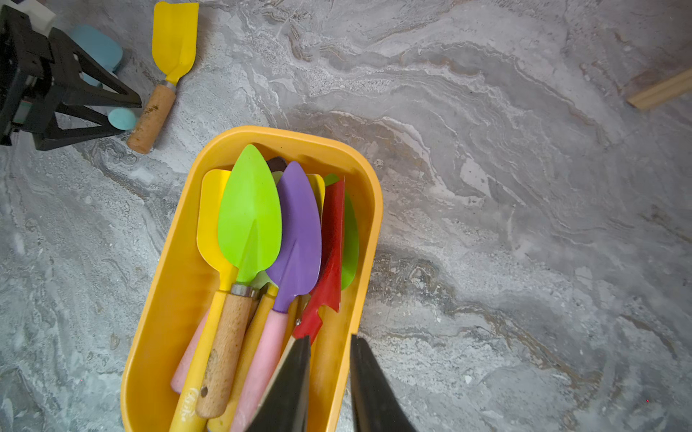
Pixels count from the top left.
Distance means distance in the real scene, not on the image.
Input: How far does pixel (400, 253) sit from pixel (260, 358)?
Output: About 143 millimetres
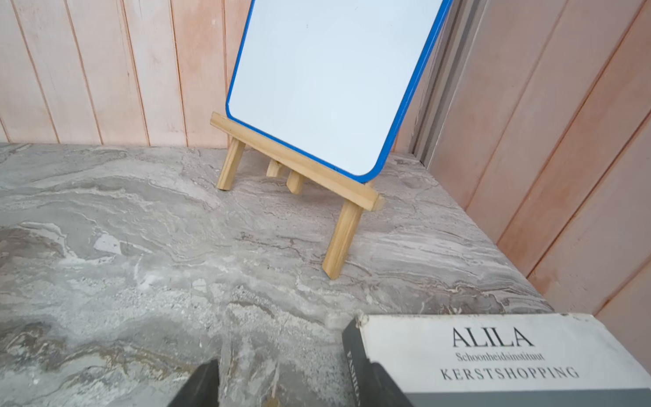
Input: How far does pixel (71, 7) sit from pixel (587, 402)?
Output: About 635 millimetres
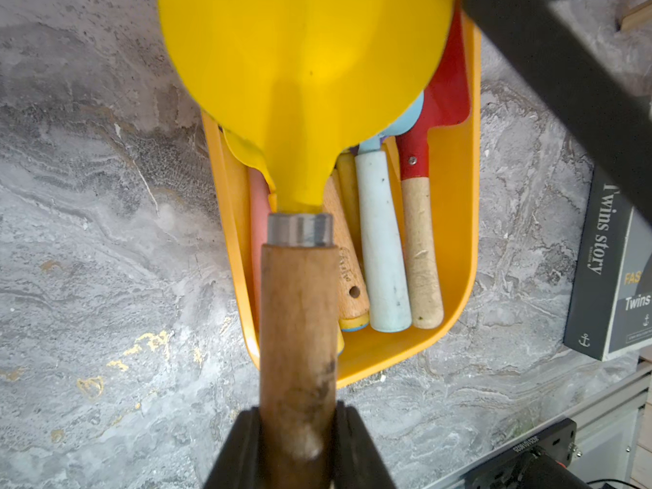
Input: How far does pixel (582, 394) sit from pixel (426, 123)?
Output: About 487 millimetres
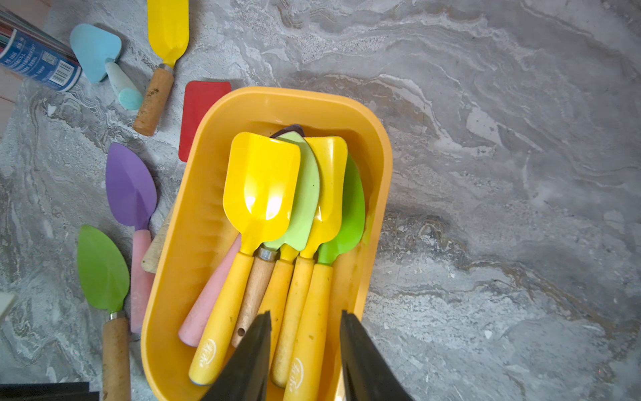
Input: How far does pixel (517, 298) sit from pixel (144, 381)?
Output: About 379 millimetres
